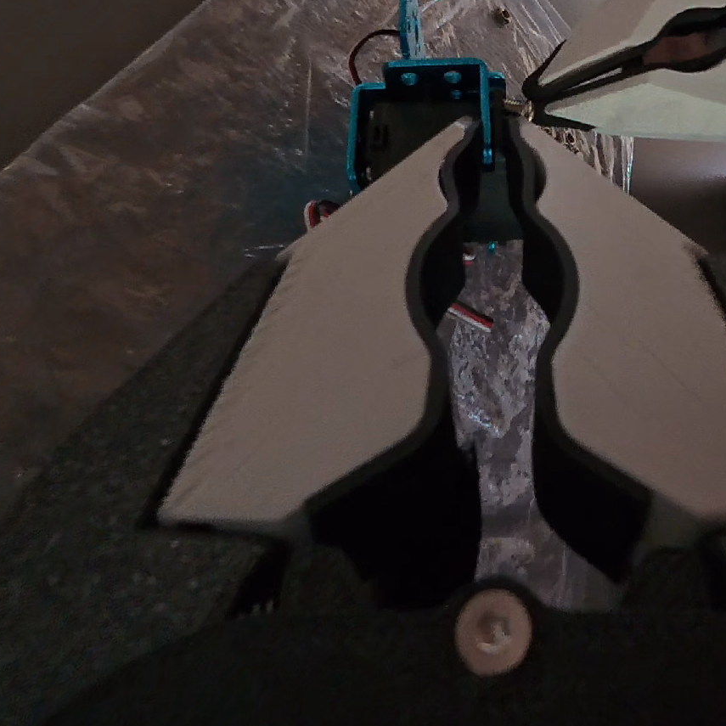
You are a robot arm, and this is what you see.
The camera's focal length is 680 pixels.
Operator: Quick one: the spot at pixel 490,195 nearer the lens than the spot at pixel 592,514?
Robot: no
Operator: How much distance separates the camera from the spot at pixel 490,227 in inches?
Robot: 6.0 inches
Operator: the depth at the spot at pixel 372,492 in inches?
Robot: 2.9 inches
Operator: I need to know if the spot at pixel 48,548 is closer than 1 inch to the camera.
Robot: no
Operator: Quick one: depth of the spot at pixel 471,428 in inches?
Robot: 7.7 inches
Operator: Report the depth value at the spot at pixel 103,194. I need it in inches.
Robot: 5.9 inches
